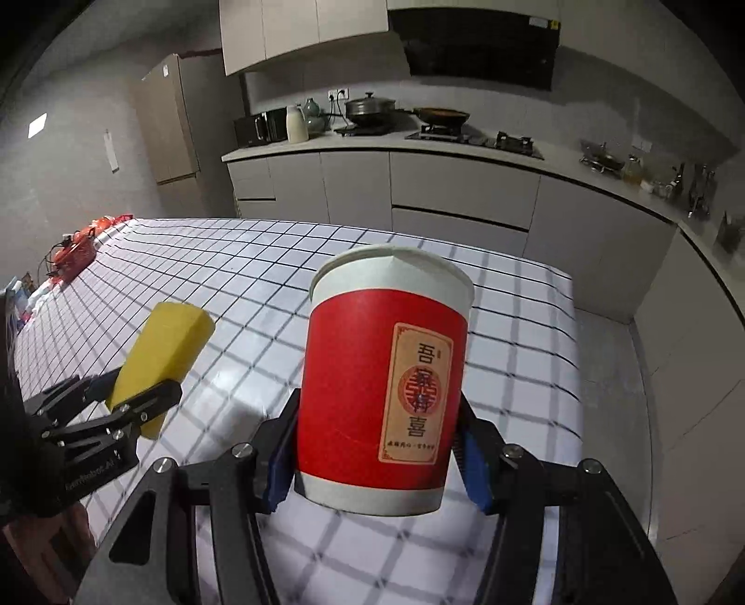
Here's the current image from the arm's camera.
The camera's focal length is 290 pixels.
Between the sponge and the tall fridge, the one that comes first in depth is the sponge.
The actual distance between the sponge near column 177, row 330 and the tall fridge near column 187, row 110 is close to 2.219 meters.
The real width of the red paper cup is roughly 0.052 meters.
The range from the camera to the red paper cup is 0.084 meters.
